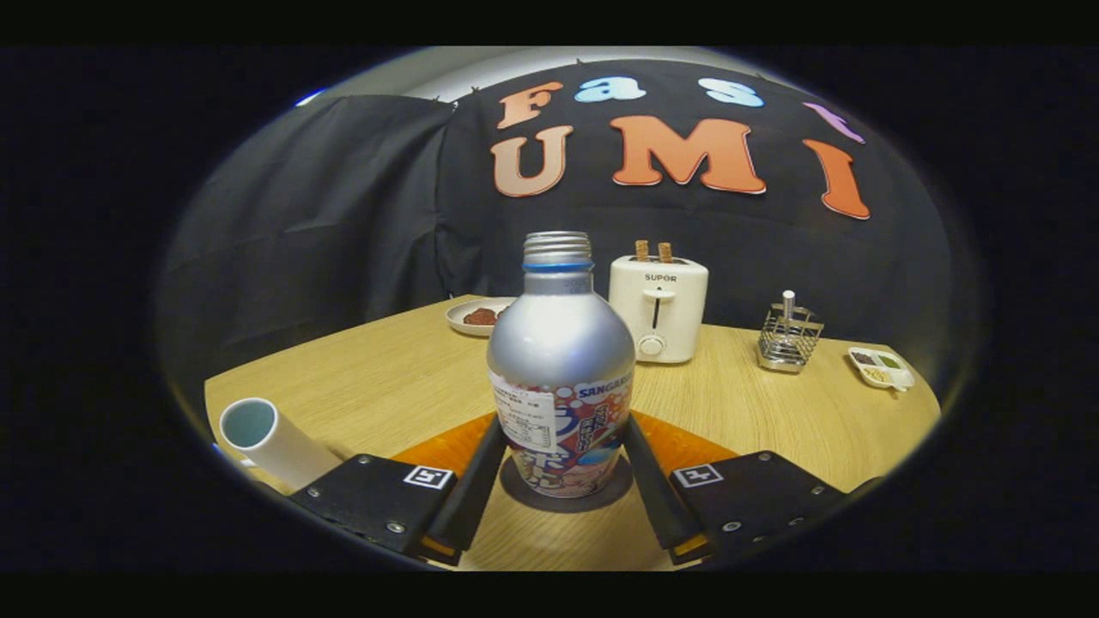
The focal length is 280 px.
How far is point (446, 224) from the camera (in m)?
0.850
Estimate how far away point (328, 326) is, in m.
0.654
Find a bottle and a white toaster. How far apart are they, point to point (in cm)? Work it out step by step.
Bottle: pixel (562, 357), depth: about 9.8 cm
White toaster: pixel (658, 290), depth: about 34.1 cm
Difference in the image plane: about 13.9 cm
Depth difference = 34.1 - 9.8 = 24.3 cm
Straight-line distance = sqrt(difference in the image plane^2 + depth difference^2) = sqrt(13.9^2 + 24.3^2) = 28.0 cm
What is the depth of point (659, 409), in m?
0.273
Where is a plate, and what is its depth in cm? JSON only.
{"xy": [494, 303], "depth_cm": 62.4}
